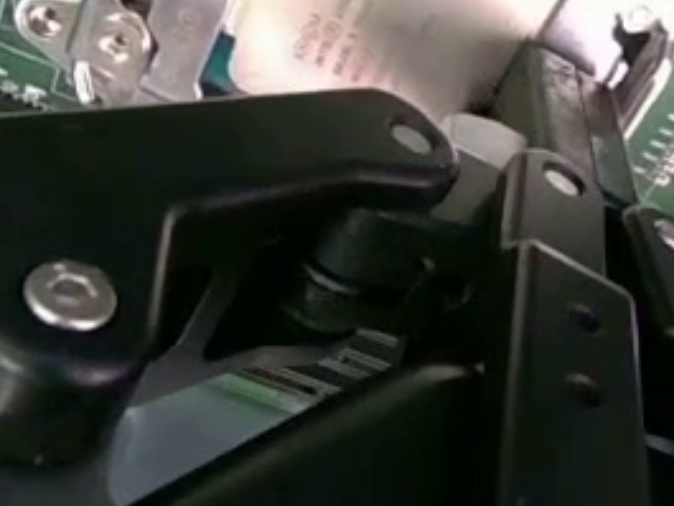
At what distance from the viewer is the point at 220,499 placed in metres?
0.072

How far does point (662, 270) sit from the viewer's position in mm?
114

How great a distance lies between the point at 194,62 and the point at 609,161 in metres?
0.064

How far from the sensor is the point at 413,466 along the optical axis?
80mm

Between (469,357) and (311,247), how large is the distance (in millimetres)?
25

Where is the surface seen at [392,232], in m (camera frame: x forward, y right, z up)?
(0.110, 0.006, 0.002)

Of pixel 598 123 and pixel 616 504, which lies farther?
pixel 598 123

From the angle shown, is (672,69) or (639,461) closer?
(639,461)

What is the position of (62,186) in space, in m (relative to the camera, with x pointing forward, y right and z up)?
(0.086, -0.022, 0.006)

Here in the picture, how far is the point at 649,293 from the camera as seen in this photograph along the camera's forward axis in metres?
0.111

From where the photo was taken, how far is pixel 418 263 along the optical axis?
0.113 metres

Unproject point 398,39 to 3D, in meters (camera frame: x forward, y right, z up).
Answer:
(0.149, 0.009, 0.032)

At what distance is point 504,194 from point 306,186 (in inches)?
1.01

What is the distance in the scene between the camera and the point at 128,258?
83mm

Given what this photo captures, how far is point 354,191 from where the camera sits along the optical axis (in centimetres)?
10.6

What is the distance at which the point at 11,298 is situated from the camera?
0.248 feet

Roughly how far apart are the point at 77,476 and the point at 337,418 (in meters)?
0.020

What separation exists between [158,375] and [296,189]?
22 mm

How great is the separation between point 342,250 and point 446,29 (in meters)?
0.051

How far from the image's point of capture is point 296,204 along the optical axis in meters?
0.102
